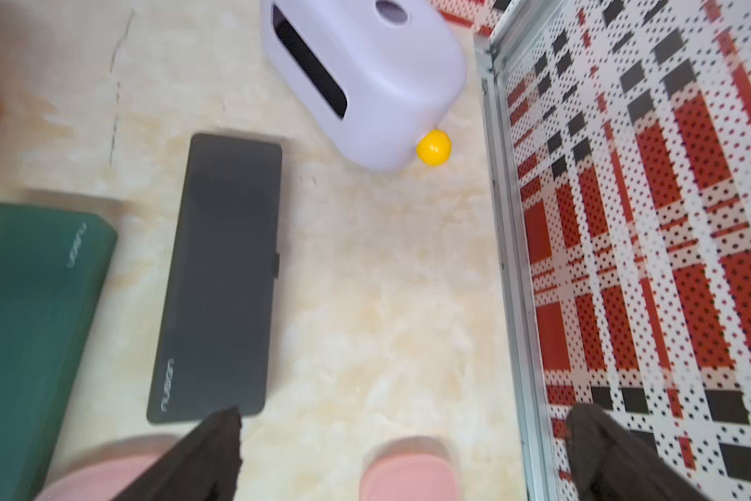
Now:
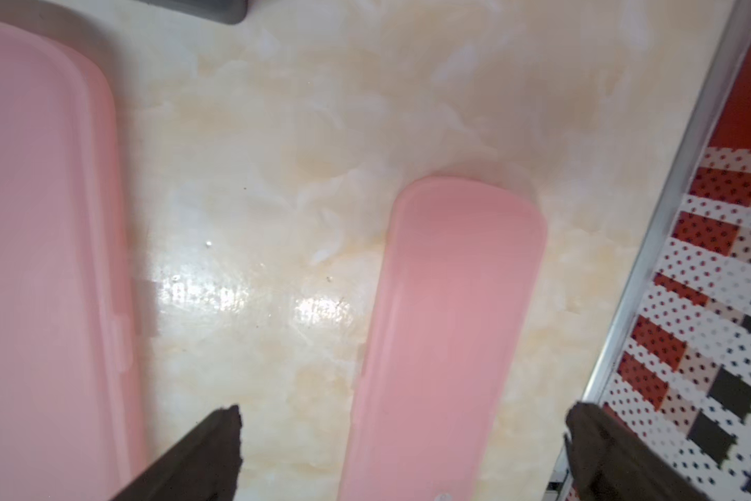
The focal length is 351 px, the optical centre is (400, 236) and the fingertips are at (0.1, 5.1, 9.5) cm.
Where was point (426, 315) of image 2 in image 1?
out of view
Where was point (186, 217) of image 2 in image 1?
out of view
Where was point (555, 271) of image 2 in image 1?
[476, 500]
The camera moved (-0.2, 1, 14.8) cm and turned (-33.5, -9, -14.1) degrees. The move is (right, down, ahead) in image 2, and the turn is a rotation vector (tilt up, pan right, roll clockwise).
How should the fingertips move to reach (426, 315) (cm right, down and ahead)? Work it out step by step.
Same point in image 1: out of view, so can't triangulate
Depth by eye ~ 17.7 cm
Right of the camera ~ 1.3 cm
Down from the camera ~ 3.7 cm
From the fingertips = (right, down, depth) - fingertips = (1.3, 3.7, 17.7) - (0.1, 5.1, 9.5) = (1.2, -1.4, 8.2) cm
If I closed now, would that point be between the fingertips? no
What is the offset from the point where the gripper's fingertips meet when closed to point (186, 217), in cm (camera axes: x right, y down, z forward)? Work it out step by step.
Same point in image 1: out of view, so can't triangulate
Depth by eye ~ 15.4 cm
Right of the camera = (x - centre x) * depth / focal length = (186 - 400) * 15.4 / 351 = -9.4 cm
Down from the camera = (y - centre y) * depth / focal length = (217 - 236) * 15.4 / 351 = -0.8 cm
From the fingertips = (right, down, depth) - fingertips = (-9.4, -0.8, 15.4) - (0.1, 5.1, 9.5) = (-9.5, -5.9, 5.9) cm
If I closed now, would that point be between the fingertips? no
